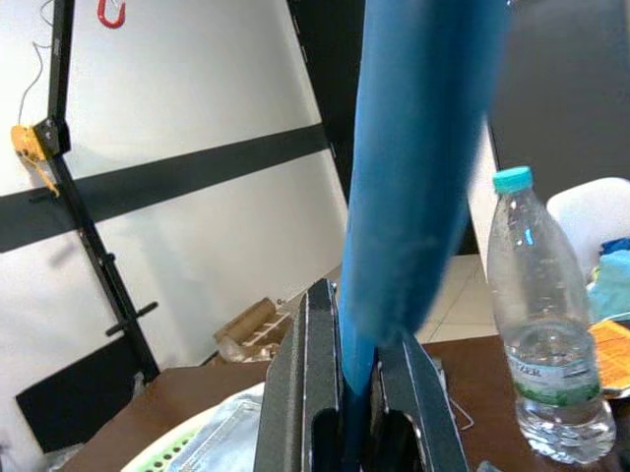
1. What depth does the camera see point 393,235 at? In cm, please.
7.3 centimeters
2. At what distance from the camera does point 326,303 appear? In cm, please.
8.4 centimeters
3. How much distance lies between point 219,447 and point 396,368, point to point? In cm, please.
43.8 centimeters
